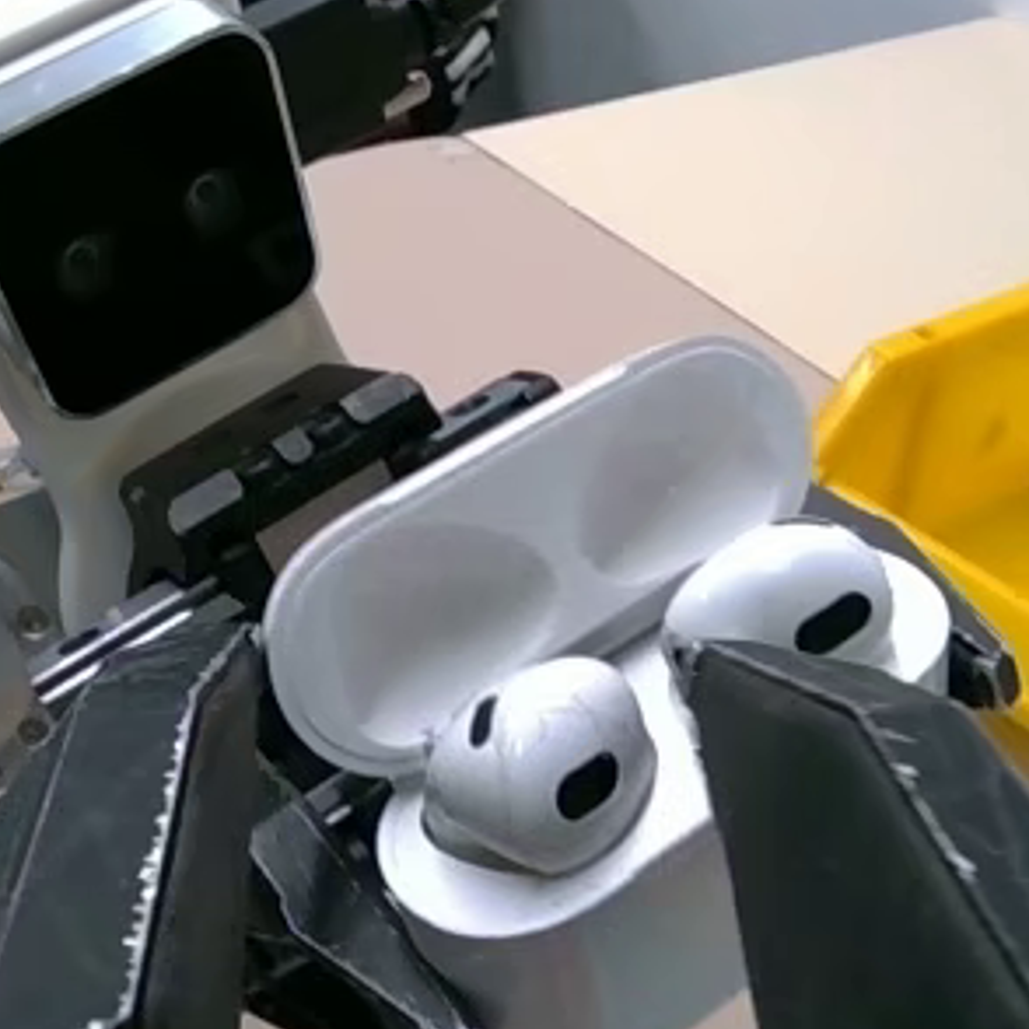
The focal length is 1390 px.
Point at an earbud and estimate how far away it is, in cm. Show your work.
Position in the image: (544, 771)
Edges: (494, 690), (580, 862)
Apparent size = √((580 − 494)² + (862 − 690)²) = 192 px
True size ≈ 1.5 cm
Depth = focal length × true size / apparent size = 1390 × 1.5 / 192 = 10.9 cm
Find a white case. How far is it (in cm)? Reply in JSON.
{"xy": [533, 547], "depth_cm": 12.1}
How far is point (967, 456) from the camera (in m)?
0.421
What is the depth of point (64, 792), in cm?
7.1
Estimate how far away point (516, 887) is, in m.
0.112
